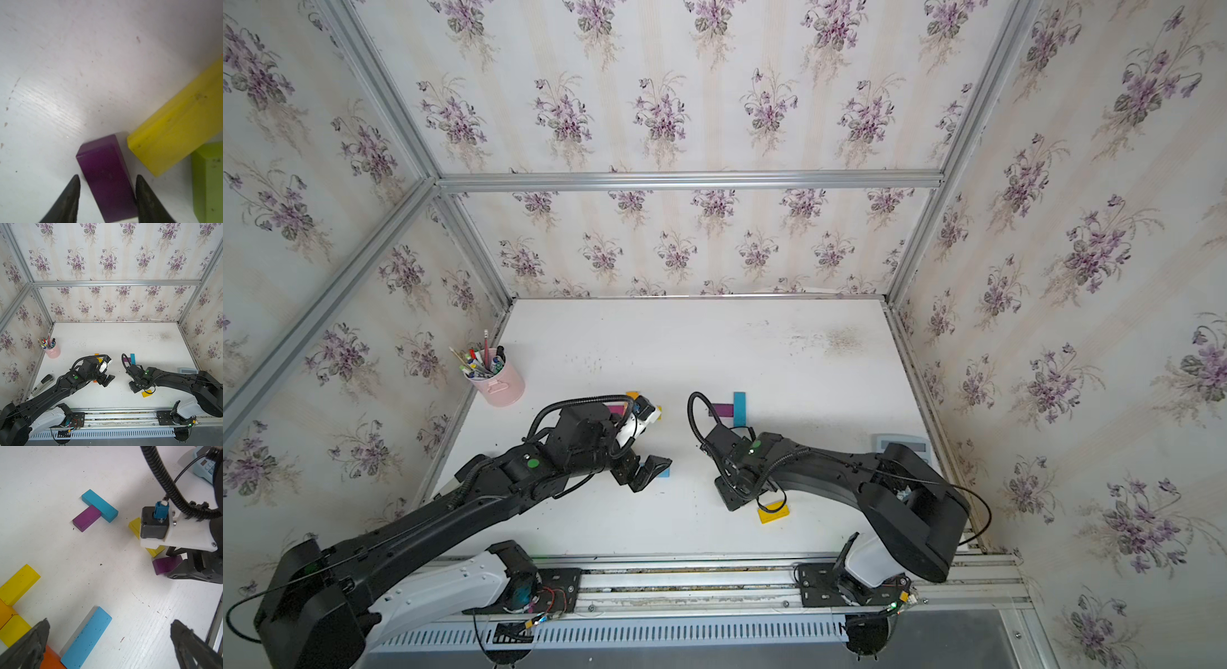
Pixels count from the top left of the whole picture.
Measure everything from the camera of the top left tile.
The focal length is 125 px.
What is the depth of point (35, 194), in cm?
11.2
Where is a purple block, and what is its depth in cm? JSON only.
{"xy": [105, 177], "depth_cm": 8.4}
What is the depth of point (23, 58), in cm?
8.3
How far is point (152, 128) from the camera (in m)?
0.079
